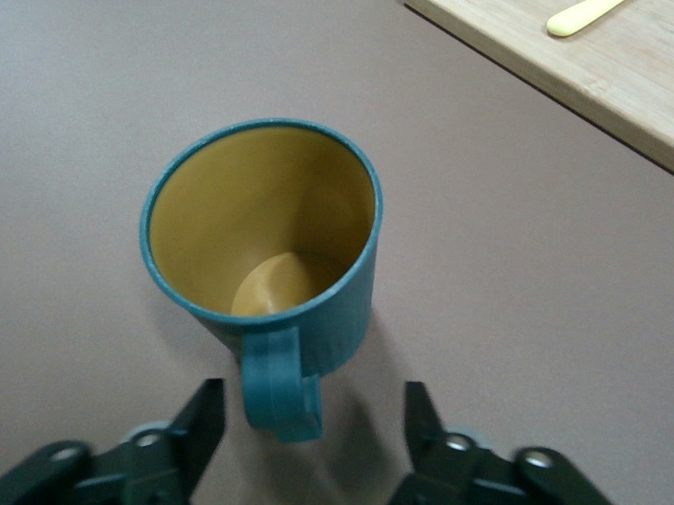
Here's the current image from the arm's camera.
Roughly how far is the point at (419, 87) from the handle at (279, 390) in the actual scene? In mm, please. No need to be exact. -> Measured in 3D, the distance from the point at (419, 87) to the handle at (279, 390) is 261 mm.
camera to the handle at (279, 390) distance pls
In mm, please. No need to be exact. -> The estimated depth of the handle at (279, 390) from the camera is 117 mm.
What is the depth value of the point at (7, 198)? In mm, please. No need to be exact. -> The camera is separated from the point at (7, 198) by 268 mm.
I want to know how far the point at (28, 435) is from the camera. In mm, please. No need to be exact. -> The distance from the camera to the point at (28, 435) comes out to 195 mm.
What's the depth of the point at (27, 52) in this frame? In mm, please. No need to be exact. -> Seen from the camera, the point at (27, 52) lies at a depth of 349 mm.
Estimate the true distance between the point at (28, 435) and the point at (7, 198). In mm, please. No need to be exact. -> Going straight from the point at (28, 435) to the point at (7, 198) covers 161 mm.
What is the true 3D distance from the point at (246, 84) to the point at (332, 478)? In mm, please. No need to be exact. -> A string stretched from the point at (246, 84) to the point at (332, 478) would measure 277 mm.
